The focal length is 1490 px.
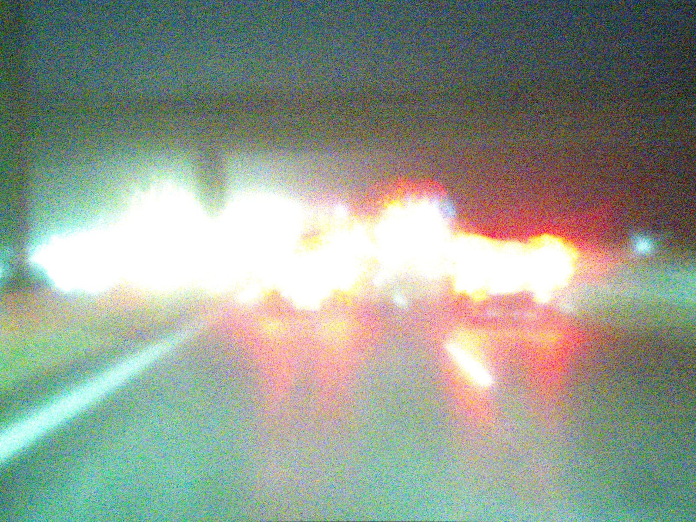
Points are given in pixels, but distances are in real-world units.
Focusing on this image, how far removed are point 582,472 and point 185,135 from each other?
1853 inches

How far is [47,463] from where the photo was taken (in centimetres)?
1002

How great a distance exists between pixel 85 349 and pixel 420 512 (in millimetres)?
10526

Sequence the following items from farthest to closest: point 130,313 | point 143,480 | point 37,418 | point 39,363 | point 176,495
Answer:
point 130,313, point 39,363, point 37,418, point 143,480, point 176,495

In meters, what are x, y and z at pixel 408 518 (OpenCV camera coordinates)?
(0.32, 1.38, 8.01)

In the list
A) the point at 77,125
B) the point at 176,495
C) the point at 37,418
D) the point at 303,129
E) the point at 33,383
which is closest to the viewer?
the point at 176,495

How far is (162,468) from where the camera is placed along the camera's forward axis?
9.73 metres

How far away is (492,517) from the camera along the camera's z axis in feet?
26.6

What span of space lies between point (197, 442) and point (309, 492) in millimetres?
2242

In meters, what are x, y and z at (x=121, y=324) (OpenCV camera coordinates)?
(-3.29, 0.91, 21.62)

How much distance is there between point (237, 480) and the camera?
30.0 feet

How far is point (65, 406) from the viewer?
13070 millimetres

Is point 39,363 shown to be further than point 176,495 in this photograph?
Yes

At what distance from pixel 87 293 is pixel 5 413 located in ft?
24.8

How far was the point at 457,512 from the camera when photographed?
26.5 feet

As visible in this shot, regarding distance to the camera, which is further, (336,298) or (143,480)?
(336,298)

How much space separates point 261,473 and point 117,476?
91 centimetres

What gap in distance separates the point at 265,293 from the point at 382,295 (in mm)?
2179

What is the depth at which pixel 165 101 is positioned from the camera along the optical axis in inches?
2099

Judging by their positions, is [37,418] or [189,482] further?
[37,418]

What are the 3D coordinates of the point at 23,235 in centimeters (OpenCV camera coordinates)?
(-454, -35, 2086)

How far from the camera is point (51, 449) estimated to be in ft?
34.1

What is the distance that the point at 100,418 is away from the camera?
12369 millimetres
